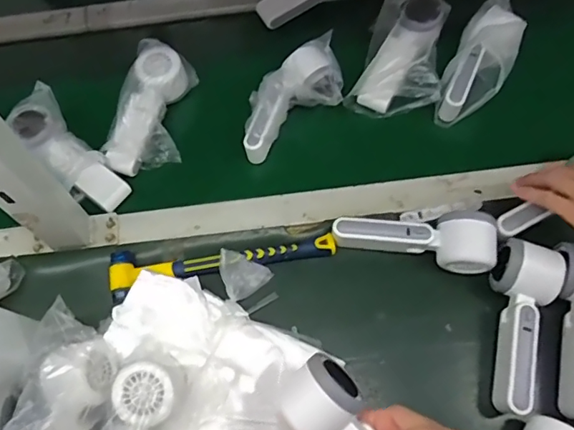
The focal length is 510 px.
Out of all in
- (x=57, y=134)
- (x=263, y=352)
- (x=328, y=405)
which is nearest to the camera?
(x=328, y=405)

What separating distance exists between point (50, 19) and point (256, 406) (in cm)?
61.1

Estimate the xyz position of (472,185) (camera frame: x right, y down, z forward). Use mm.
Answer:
(215, -35, 602)

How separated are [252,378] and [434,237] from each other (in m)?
0.235

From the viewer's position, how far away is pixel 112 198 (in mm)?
583

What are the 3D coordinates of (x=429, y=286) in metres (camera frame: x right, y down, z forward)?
(0.154, 0.078, 0.564)

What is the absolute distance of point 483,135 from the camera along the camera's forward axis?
134.6 cm

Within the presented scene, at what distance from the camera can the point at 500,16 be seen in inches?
24.58

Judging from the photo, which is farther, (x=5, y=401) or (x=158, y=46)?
(x=158, y=46)

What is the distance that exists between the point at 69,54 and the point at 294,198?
0.352m

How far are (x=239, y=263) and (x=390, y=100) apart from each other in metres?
0.276

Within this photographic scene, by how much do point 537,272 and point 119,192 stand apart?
1.484 ft

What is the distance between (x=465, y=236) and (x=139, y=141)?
0.375m

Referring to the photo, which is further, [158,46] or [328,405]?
[158,46]

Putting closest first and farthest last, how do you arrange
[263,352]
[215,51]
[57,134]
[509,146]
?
[263,352] → [57,134] → [215,51] → [509,146]

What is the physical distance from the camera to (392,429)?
0.440 metres

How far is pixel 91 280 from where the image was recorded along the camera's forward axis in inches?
22.68

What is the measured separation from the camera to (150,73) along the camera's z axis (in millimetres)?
609

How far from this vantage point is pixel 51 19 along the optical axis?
71.6 centimetres

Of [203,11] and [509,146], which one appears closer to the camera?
[203,11]

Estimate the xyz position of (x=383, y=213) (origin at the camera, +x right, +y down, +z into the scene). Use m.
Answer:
(0.108, -0.002, 0.580)

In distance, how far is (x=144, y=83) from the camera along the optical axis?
0.606 m

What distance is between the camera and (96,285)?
578 mm
